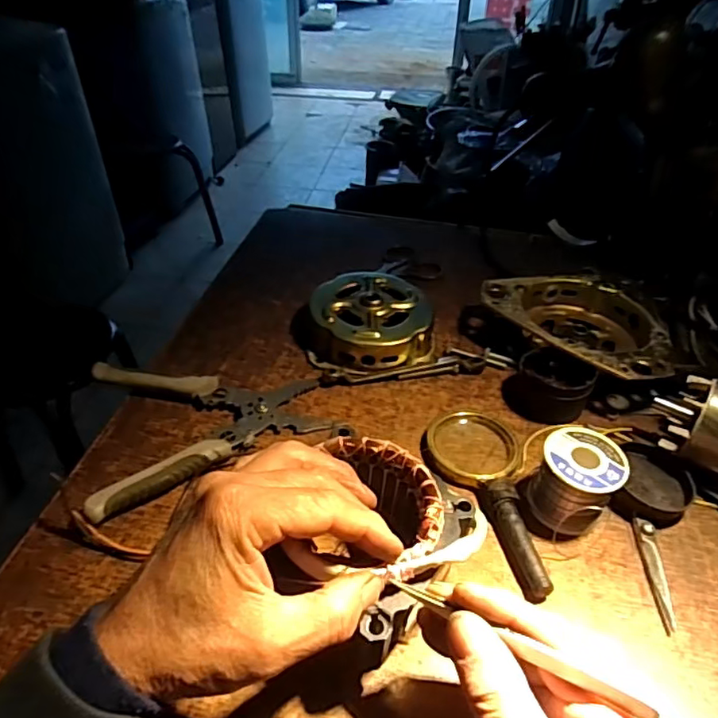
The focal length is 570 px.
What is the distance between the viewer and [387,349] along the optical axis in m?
0.48

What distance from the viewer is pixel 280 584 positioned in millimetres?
280

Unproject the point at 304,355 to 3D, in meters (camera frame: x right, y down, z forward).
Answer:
(-0.048, -0.003, 0.504)

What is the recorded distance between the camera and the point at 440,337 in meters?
0.53

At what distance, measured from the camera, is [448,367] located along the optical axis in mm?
493

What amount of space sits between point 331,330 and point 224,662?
293 mm

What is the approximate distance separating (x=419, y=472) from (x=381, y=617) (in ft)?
0.26

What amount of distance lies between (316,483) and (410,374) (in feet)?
0.74

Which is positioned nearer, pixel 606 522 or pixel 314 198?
pixel 606 522

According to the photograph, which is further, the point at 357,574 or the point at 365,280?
the point at 365,280

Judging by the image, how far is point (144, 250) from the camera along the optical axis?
238.5cm

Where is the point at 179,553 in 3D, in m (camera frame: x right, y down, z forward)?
(-0.076, 0.082, 0.240)

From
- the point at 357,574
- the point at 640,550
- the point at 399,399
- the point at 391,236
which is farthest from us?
the point at 391,236

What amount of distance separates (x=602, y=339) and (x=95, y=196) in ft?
5.99

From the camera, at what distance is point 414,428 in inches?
17.55

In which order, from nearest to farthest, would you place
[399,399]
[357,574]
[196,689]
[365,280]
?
[196,689]
[357,574]
[399,399]
[365,280]

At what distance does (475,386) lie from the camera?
0.48 meters

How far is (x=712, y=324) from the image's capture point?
563 millimetres

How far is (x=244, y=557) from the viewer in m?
0.24

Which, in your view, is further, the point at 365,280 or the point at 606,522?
the point at 365,280

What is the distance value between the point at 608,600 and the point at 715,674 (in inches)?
2.43

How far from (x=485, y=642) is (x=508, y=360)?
1.005 ft

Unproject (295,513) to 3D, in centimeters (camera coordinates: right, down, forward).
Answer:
(-2.8, 6.8, 25.0)
